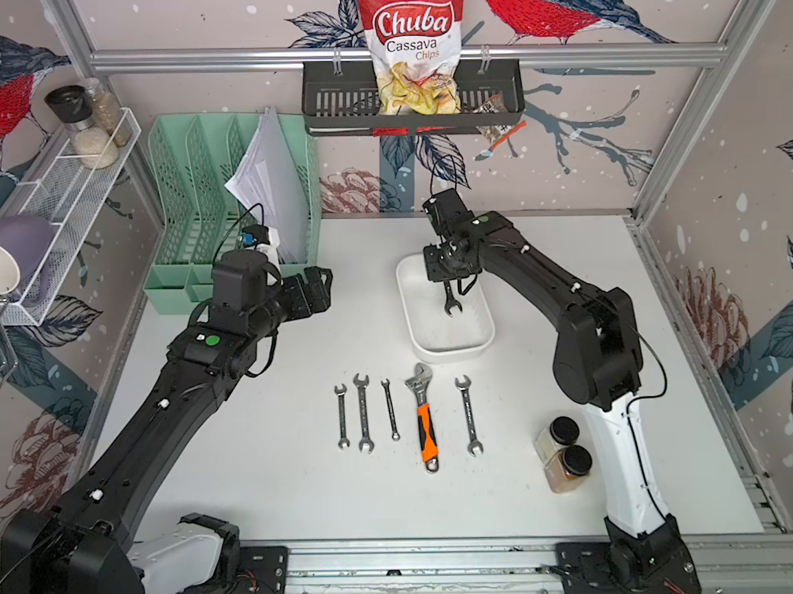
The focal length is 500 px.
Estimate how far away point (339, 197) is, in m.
1.254
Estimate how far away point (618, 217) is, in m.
1.243
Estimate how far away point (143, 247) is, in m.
1.190
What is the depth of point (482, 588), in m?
0.737
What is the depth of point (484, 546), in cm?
78.2
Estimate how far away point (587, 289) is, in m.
0.623
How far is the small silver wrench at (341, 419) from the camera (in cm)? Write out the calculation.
Opposite edges: (339, 388), (343, 450)
True size ~ 10.9 cm
Size in the image = sqrt((343 - 339)**2 + (450 - 388)**2) = 62 px
Depth = focal length * true size / size in the image = 500 * 10.9 / 62 = 87.9 cm
